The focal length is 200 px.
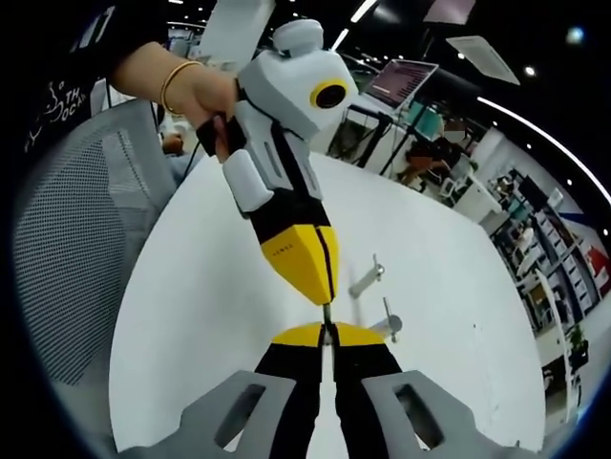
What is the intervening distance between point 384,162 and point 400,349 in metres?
2.061

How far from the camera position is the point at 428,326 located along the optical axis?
26.6cm

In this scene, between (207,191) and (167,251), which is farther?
(207,191)

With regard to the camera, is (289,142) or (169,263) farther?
(169,263)

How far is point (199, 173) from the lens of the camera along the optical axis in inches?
12.05

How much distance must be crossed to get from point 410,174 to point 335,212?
216.0cm

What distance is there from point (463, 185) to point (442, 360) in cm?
370.9

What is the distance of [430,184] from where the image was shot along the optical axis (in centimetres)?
220.6

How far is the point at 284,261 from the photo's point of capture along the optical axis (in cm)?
10.3

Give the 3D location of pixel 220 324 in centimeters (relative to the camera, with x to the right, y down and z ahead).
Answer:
(-10.0, 9.3, 17.4)

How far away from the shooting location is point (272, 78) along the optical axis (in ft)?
0.297

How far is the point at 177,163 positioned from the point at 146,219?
55.4 cm

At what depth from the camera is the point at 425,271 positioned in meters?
0.359

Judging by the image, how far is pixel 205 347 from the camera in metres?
0.151

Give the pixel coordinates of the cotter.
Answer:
(326,314)

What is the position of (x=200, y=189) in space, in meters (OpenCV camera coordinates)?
(-0.190, -0.070, 0.283)

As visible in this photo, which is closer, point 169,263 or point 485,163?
point 169,263

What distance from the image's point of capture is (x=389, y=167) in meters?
2.108
